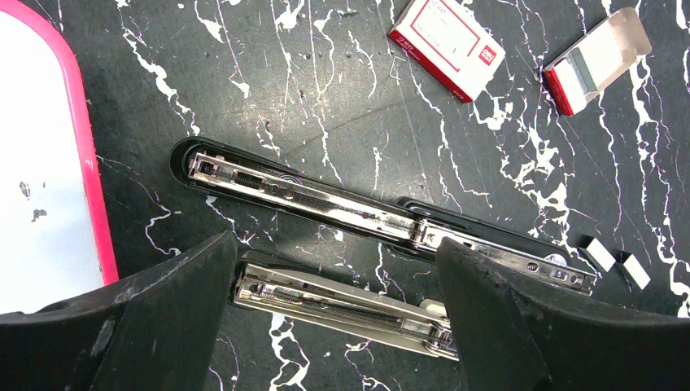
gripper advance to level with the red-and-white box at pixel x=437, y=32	130 mm
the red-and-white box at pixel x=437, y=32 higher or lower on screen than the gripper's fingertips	higher
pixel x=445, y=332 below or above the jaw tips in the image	below
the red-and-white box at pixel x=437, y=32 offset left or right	right 62 mm
